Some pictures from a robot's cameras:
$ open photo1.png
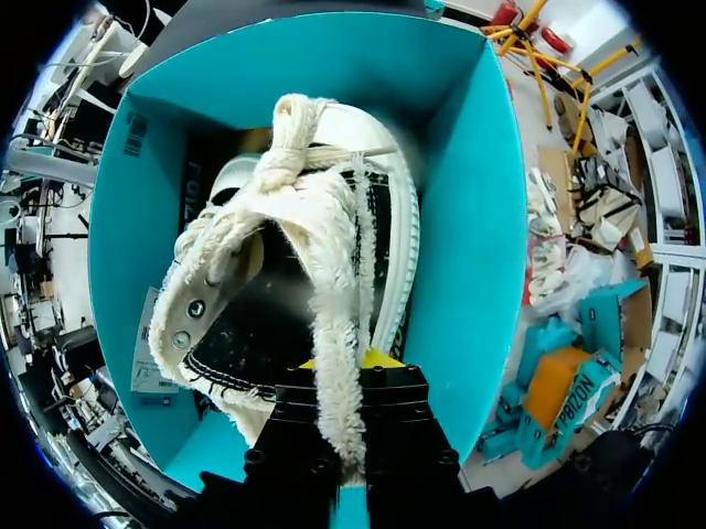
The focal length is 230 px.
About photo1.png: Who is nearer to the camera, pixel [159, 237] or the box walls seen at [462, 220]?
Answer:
The box walls seen at [462, 220].
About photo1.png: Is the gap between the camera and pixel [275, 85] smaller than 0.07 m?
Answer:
No.
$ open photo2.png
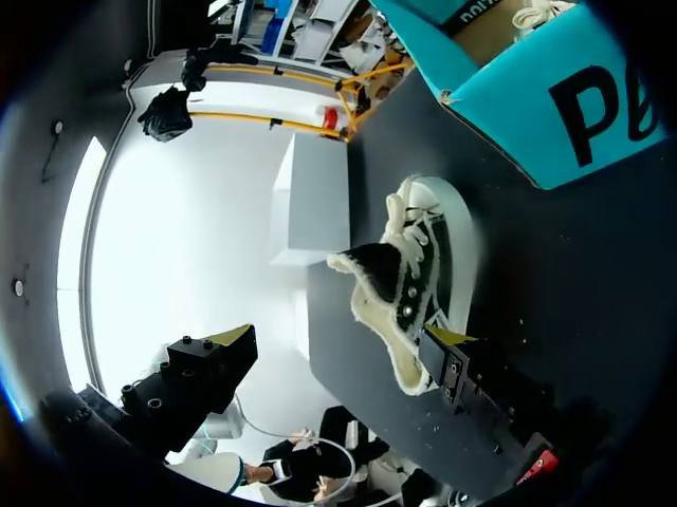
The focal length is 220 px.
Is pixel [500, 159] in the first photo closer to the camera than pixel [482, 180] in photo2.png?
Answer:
Yes.
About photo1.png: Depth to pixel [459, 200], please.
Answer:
0.144 m.
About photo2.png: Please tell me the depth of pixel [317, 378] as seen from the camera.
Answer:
0.677 m.
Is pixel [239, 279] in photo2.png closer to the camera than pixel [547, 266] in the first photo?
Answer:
No.
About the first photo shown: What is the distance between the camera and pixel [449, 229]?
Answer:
0.158 m.
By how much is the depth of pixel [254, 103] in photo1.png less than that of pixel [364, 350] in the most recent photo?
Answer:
0.245 m.
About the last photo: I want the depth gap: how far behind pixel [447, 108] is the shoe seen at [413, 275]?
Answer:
0.121 m.
